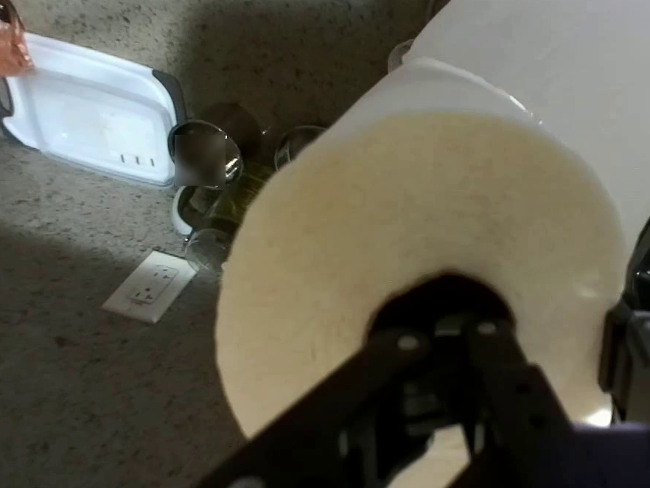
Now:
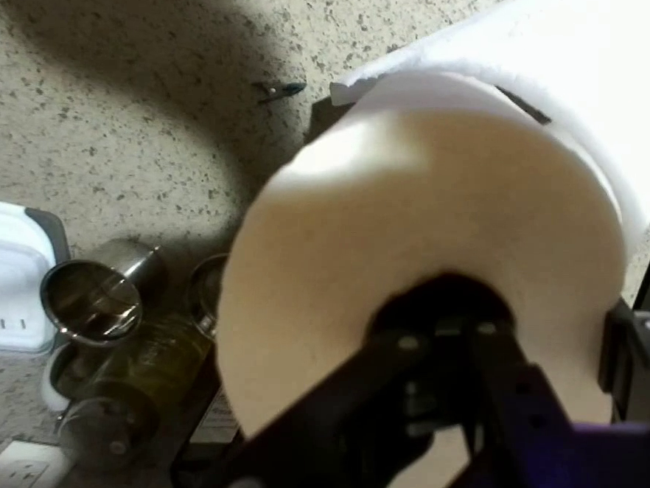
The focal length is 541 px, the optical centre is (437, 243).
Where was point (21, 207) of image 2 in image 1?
[149, 68]
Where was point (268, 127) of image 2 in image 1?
[347, 19]
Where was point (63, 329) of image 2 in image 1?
[184, 174]
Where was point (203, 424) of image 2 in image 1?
hidden
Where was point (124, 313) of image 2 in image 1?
[228, 164]
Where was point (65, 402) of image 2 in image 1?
[188, 228]
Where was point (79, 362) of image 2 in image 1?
[194, 196]
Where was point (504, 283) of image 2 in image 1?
moved
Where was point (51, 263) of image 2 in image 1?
[173, 117]
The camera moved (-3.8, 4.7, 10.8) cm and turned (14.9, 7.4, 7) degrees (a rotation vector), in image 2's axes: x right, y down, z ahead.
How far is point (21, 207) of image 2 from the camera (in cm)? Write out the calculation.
Match in image 1: (149, 68)
Lens distortion: small
With the camera's turn undone = (149, 68) rotated by (-14.9, -7.4, -7) degrees = (55, 248)
Shift in y = 248 - 207 = 41 px
Pixels from centre = 248 - 243 = 5 px
Depth = (focal length * move down - pixels from centre * move ahead) / shift = (541 * 4.7 - 5 * 10.8) / 41 = (2542.7 - 54) / 41 = 2488.7 / 41 = 60.7 cm
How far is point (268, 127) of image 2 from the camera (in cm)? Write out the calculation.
Match in image 1: (347, 19)
Lens distortion: small
With the camera's turn undone = (347, 19) rotated by (-14.9, -7.4, -7) degrees = (264, 182)
Shift in y = 182 - 127 = 55 px
Pixels from centre = 182 - 243 = -61 px
Depth = (focal length * move down - pixels from centre * move ahead) / shift = (541 * 4.7 - (-61) * 10.8) / 55 = (2542.7 - (-658.8)) / 55 = 3201.5 / 55 = 58.2 cm
